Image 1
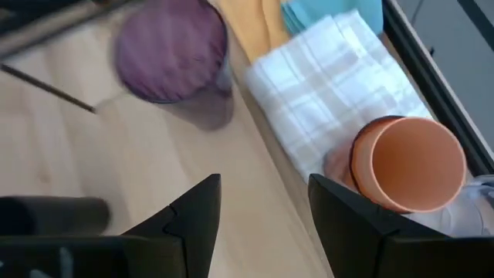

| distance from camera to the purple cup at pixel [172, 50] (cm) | 19 |
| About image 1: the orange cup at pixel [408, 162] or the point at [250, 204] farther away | point at [250, 204] |
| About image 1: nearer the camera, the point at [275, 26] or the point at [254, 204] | point at [254, 204] |
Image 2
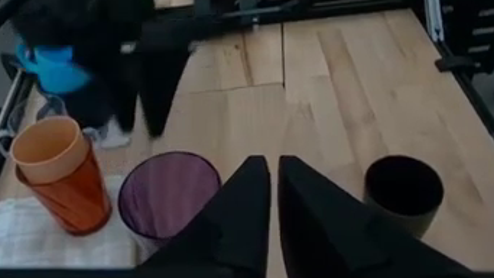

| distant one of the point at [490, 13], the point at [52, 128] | point at [490, 13] |
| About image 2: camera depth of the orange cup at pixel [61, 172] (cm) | 50 |
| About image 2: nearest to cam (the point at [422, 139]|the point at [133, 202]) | point at [133, 202] |
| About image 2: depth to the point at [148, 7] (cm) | 36 |
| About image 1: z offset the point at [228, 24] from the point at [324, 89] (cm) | 7 |
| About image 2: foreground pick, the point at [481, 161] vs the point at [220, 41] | point at [481, 161] |
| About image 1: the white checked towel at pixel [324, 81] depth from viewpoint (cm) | 34 |
